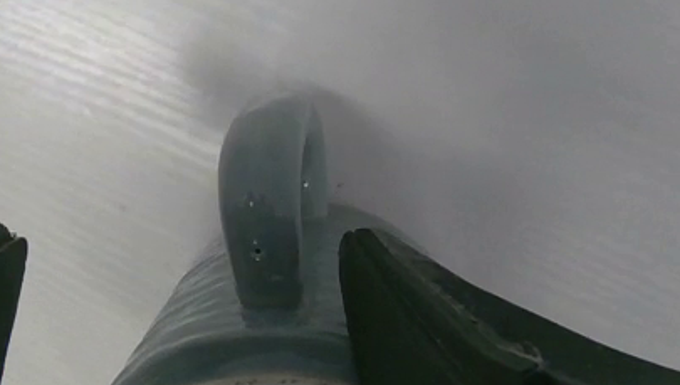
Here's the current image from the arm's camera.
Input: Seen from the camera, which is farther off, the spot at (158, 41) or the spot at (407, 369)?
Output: spot at (158, 41)
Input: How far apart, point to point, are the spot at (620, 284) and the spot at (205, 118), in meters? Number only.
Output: 0.130
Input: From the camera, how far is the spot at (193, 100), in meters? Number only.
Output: 0.213
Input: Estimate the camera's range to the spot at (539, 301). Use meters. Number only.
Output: 0.235
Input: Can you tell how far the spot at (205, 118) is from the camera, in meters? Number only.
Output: 0.215
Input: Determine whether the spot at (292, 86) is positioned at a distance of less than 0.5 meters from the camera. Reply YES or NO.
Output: YES
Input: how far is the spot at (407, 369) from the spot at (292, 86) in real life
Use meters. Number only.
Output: 0.117
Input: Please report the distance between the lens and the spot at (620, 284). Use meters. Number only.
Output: 0.232
